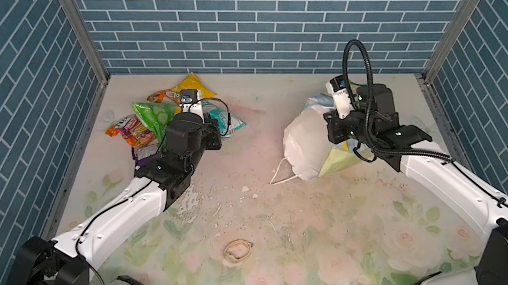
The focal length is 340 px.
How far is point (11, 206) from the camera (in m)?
0.796
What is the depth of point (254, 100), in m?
1.182
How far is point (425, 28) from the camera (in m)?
1.129
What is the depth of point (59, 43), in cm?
101.5
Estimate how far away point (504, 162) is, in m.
0.914
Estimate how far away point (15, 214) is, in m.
0.813
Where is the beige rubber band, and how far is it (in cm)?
(226, 255), 82.6 cm
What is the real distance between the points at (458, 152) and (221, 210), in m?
0.775
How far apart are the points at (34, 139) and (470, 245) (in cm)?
114.5
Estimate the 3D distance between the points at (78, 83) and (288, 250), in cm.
84.3
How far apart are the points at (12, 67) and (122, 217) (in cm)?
54.8
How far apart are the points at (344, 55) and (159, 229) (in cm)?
63.4
